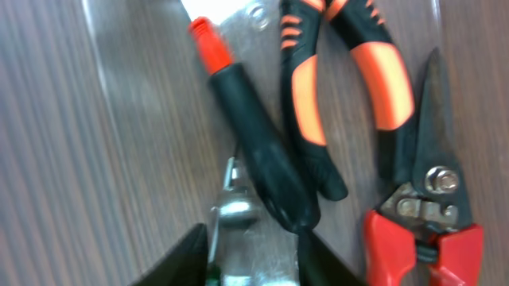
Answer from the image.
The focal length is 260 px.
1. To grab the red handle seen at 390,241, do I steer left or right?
Right
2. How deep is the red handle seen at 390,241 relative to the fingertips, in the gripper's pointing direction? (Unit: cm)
Approx. 1.4 cm
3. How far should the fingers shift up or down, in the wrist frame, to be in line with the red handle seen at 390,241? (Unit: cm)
Down 1.6 cm
